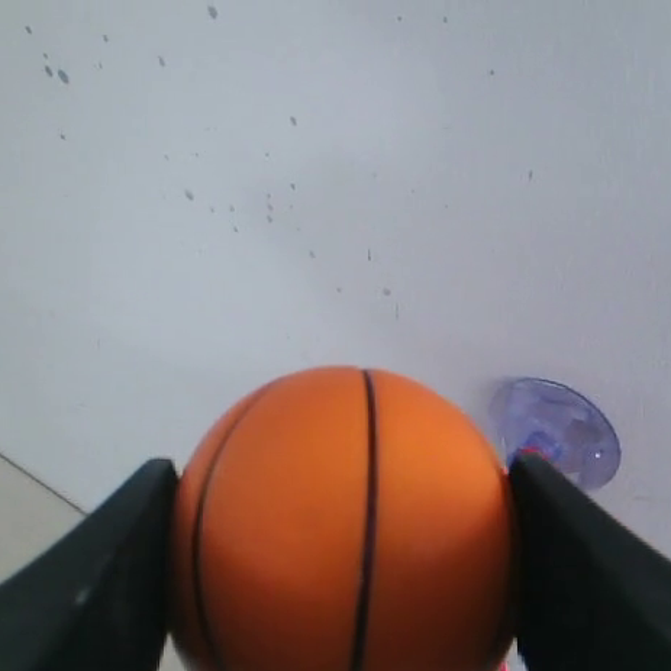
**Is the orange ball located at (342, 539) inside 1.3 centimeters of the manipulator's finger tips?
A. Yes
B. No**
B.

